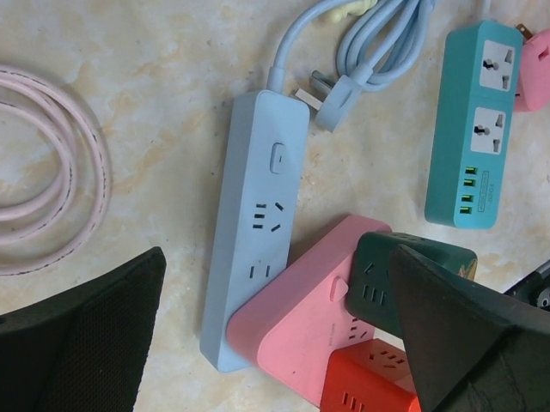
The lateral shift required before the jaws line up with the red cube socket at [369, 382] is 5.4 centimetres to the right.
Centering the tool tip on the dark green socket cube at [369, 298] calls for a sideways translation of 5.6 centimetres to the right.
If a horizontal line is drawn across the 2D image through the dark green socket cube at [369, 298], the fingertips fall above it.
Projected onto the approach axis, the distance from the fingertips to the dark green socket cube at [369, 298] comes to 2.2 centimetres.
